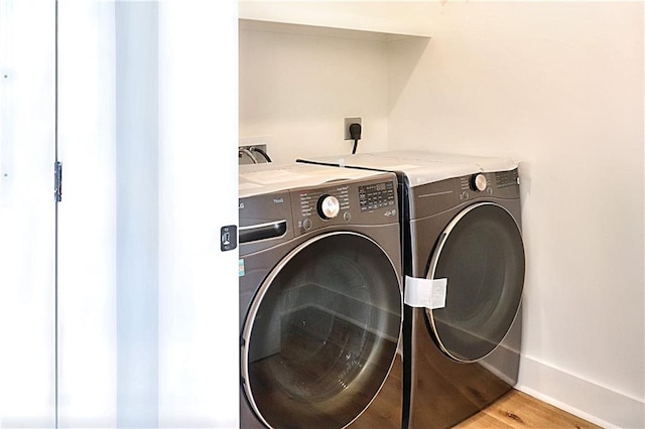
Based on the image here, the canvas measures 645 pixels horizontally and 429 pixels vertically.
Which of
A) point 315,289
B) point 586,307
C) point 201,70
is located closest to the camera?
point 201,70

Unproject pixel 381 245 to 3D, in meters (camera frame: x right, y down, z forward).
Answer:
(0.15, 0.08, 1.53)

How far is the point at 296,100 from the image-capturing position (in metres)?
2.13

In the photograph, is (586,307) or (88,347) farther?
(586,307)

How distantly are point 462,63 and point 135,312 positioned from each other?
1510 mm

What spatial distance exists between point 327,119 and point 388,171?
0.66 meters

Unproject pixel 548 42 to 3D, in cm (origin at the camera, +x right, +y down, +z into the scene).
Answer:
(72, -55, 188)

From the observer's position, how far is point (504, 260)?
6.16 feet

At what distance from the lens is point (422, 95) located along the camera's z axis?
227 centimetres

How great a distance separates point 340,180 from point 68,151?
667 mm

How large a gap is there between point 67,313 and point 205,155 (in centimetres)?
38

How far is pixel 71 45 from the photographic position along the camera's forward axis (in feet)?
3.35

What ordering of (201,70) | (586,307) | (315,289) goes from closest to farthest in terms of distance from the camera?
(201,70) → (315,289) → (586,307)

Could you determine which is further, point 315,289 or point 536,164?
point 536,164

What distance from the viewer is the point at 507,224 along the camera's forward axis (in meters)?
1.87

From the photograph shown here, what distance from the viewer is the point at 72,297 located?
3.48 ft

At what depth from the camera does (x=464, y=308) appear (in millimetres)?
1777

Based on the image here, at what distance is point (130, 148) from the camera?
108 centimetres

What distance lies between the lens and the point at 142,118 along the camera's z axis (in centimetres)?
105

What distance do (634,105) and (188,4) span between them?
1333 millimetres

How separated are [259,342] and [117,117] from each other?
0.56m

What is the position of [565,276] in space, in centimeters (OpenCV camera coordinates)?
(80, 20, 192)
